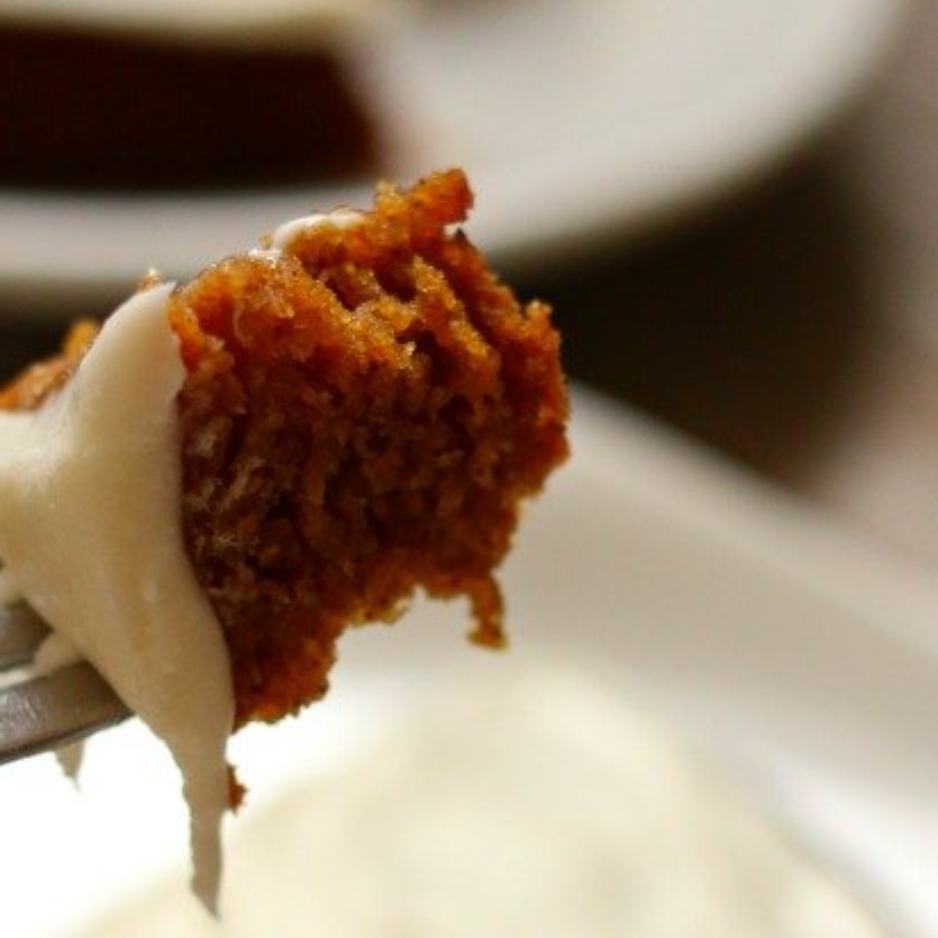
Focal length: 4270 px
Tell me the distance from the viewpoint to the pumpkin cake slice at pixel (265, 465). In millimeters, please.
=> Approx. 253 millimeters
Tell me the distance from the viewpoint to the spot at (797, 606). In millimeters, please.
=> Approx. 385 millimeters
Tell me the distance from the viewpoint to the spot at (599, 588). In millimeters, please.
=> Approx. 388 millimeters
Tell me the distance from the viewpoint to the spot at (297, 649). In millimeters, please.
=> Approx. 260 millimeters
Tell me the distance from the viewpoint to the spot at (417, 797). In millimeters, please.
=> Approx. 344 millimeters
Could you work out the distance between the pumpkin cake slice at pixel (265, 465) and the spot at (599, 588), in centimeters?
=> Approx. 13.8 centimeters
